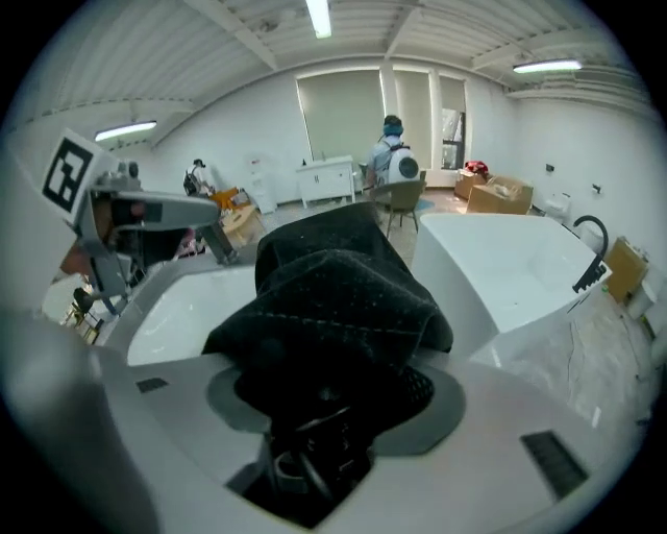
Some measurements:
Prompt: Please tell me the depth of the spot at (316, 196) as seen from the camera. (in m) Leave out the unit.
Response: 2.82

Prompt: From the viewpoint of this shot, is the spot at (224, 212) under 5.9 m away? Return a boolean.
Response: True

Prompt: Camera distance of the spot at (199, 172) in m? Leave out the unit.
Response: 2.68

Prompt: Check whether the spot at (325, 141) lies at a greater depth than the spot at (439, 188). Return a boolean.
Response: False

Prompt: Can you tell how far the spot at (319, 162) is from the camera in m? Leave out the unit.
Response: 2.60

Prompt: What distance separates the spot at (423, 158) from the camera in m? Leave out the unit.
Response: 2.71

